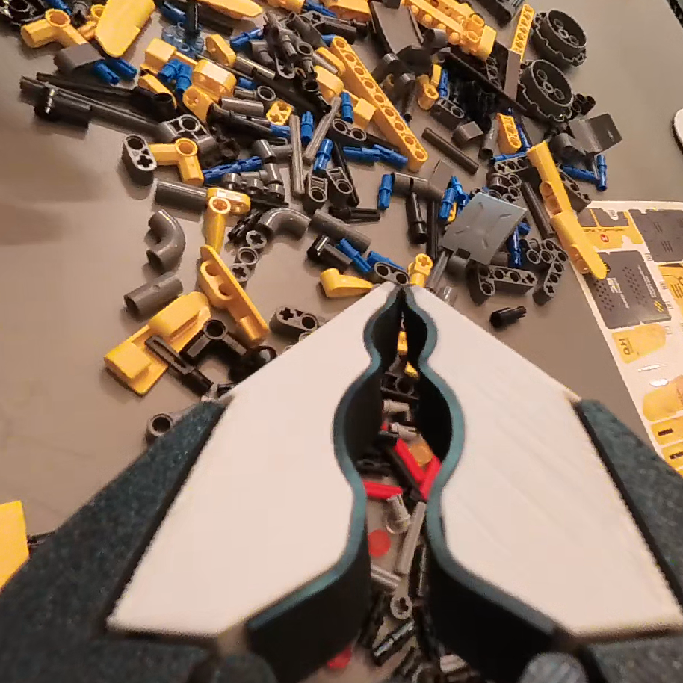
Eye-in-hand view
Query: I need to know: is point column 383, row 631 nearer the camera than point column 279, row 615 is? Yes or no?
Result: No.
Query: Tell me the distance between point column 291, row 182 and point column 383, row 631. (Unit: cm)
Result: 16.4 cm.
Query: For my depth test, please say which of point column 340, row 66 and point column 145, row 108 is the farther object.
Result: Point column 340, row 66.
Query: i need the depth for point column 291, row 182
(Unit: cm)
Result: 24.0 cm.
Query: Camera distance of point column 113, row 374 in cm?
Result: 18.7 cm.
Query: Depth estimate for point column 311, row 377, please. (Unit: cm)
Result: 10.4 cm.
